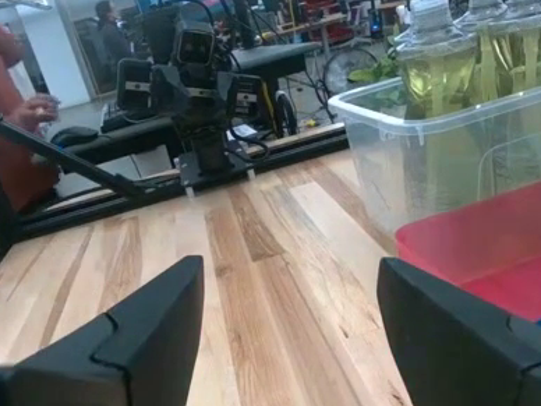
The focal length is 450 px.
### Which object, pixel (145, 190) or pixel (460, 389), has more distance to the camera?
Probably pixel (145, 190).

### Is it pixel (253, 243) or pixel (311, 367) that's closer to the camera?
Closer: pixel (311, 367)

### Say which is nearer to the lens: pixel (218, 359) or pixel (393, 378).
I'd say pixel (393, 378).

### What distance is pixel (77, 254) from the camera at?
Maybe 61.2 cm.

